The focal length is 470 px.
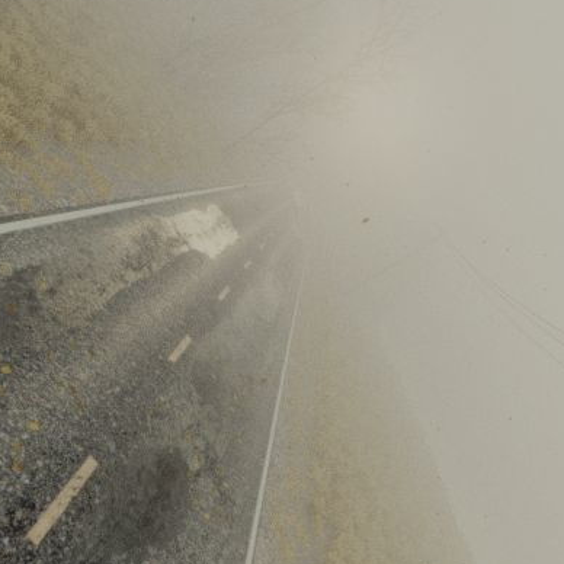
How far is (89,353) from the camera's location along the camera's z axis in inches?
327

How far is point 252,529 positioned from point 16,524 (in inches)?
202

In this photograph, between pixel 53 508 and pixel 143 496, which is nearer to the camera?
pixel 53 508

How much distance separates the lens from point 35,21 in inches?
622

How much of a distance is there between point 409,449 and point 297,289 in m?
13.7

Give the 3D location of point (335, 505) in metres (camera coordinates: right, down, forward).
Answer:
(1.57, 6.49, 13.10)

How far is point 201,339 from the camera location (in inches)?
485

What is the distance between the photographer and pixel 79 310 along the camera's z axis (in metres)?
8.82

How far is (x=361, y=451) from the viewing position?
19.8 meters

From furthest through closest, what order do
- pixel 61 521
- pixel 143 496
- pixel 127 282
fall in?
pixel 127 282 → pixel 143 496 → pixel 61 521

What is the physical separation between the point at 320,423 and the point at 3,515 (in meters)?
12.6

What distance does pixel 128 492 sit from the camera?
23.4 ft

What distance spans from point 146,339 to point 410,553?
14936 millimetres

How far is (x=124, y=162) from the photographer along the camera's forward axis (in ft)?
51.3

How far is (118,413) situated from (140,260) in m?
4.94

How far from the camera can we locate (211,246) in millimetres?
17750

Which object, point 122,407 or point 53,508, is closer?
point 53,508

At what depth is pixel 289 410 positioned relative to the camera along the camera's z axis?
1573cm

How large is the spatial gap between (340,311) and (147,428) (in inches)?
1212

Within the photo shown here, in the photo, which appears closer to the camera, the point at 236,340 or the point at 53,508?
the point at 53,508

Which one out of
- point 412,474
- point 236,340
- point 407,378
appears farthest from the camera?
point 407,378

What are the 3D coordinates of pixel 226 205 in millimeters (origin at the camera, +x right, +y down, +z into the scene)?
(-2607, -3718, 23934)
